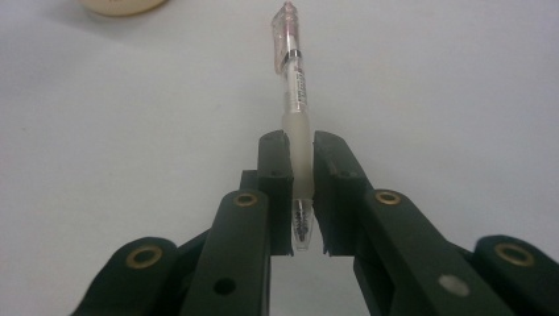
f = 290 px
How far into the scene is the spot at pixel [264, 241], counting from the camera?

63 millimetres

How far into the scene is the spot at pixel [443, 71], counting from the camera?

218 millimetres

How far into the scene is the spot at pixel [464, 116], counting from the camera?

193 millimetres

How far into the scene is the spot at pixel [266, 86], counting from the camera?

214 millimetres

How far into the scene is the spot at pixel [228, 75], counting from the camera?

221 millimetres

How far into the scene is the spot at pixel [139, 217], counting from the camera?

161 millimetres

